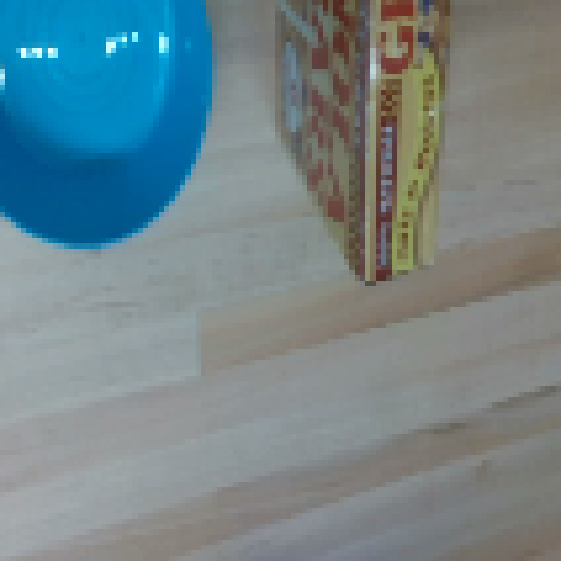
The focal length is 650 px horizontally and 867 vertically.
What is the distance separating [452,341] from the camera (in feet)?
1.460

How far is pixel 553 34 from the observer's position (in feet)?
1.259

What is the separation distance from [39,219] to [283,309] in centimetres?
15.0

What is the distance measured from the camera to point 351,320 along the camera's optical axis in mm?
415

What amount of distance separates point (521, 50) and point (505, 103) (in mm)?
24

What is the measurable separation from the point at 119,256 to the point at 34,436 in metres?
0.095

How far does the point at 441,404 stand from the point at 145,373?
210 mm

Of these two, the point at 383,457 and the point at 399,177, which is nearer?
the point at 399,177

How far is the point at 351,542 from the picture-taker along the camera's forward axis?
1.591 ft

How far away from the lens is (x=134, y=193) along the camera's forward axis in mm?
321

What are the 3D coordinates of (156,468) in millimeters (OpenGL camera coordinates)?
(-77, -87, -410)

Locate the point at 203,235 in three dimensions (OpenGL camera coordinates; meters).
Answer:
(-0.043, 0.019, -0.365)

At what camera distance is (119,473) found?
15.89 inches

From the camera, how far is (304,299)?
399 millimetres

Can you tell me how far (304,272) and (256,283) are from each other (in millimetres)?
30

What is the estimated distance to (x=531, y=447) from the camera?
1.662ft

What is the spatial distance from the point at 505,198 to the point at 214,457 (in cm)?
22.4

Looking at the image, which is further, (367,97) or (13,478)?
(13,478)

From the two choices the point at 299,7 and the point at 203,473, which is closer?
the point at 299,7

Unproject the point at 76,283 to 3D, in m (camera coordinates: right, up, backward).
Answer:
(-0.108, -0.001, -0.354)

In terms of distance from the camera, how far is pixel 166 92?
33.0cm
